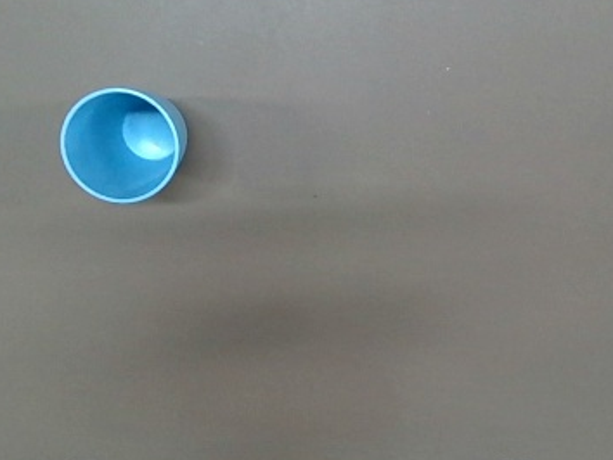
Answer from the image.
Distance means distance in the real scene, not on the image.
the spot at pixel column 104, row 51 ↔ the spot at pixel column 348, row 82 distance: 7.8 inches
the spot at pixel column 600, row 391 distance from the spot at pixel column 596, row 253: 5.5 inches
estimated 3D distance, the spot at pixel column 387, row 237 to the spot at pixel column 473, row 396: 7.1 inches
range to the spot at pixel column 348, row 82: 21.7 inches
